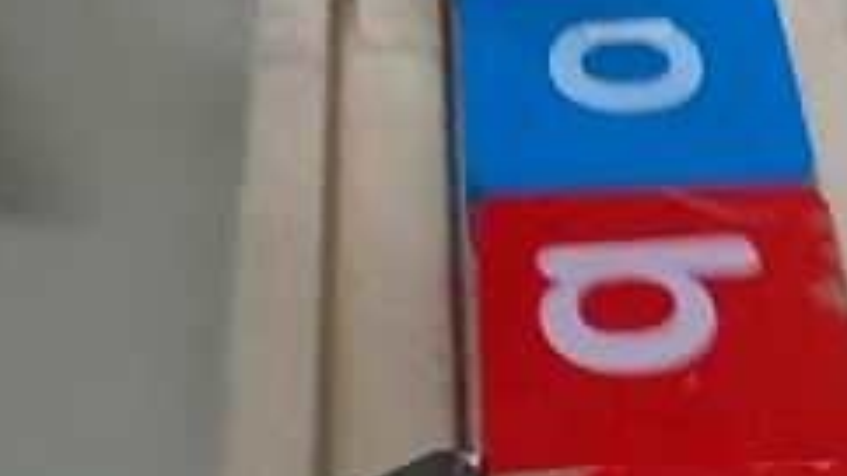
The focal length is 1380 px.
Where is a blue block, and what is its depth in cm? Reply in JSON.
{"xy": [614, 71], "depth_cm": 12.7}
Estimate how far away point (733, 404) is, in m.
0.106
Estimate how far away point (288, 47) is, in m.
0.139
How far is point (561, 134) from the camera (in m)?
0.122
